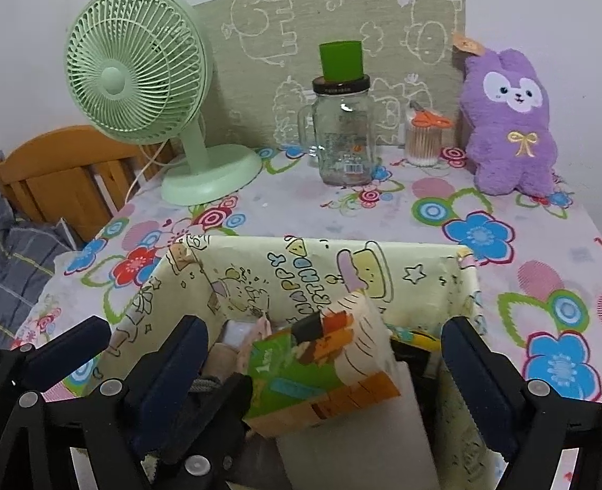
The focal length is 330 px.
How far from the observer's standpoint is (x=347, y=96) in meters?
0.350

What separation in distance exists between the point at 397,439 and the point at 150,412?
105 mm

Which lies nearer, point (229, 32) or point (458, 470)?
point (458, 470)

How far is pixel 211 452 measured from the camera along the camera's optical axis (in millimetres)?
77

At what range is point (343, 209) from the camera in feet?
1.281

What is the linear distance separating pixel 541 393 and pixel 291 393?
96mm

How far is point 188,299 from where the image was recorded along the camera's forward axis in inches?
8.70

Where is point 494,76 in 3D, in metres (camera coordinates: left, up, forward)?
(-0.256, 0.225, 0.335)

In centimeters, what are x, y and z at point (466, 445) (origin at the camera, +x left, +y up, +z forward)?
(-6.8, -8.6, 10.5)

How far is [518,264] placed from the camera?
0.896 feet

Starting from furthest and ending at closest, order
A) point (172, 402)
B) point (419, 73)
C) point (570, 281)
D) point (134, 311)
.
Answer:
point (419, 73)
point (570, 281)
point (134, 311)
point (172, 402)

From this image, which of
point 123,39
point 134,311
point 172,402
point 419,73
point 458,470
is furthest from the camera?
point 419,73

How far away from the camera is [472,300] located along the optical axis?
0.474 ft

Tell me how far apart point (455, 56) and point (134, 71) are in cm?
44.2

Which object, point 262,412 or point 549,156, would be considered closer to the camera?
point 262,412

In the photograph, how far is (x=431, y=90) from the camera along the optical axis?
17.23 inches

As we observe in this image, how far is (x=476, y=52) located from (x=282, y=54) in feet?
0.989

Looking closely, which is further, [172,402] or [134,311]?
[134,311]

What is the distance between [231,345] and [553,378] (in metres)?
0.259

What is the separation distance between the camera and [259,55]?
1.533ft

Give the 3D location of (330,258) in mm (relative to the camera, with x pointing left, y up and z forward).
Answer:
(-18, -8, 195)

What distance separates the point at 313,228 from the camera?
37.1 centimetres

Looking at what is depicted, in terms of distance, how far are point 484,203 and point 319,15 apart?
36.4 centimetres
